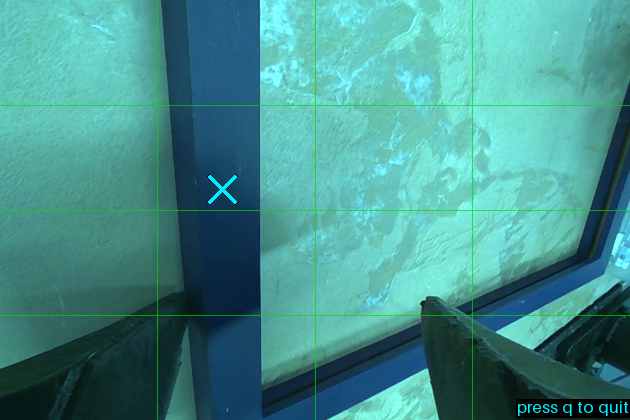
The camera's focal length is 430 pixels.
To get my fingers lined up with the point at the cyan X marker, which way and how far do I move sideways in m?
left 0.025

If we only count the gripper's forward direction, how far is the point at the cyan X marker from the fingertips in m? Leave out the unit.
0.018

